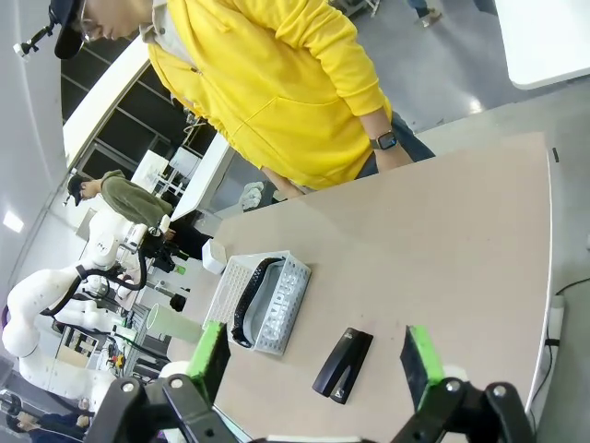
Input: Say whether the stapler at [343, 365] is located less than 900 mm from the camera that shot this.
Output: yes
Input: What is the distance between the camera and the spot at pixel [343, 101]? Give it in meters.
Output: 0.695 m or so.
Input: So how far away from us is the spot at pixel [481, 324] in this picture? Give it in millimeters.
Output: The depth is 368 mm.
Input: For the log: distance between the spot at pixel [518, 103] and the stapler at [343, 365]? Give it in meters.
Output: I get 1.670 m.
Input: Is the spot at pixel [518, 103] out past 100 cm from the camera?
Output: yes
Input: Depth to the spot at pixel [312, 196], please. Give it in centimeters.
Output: I'd say 87.7 cm.
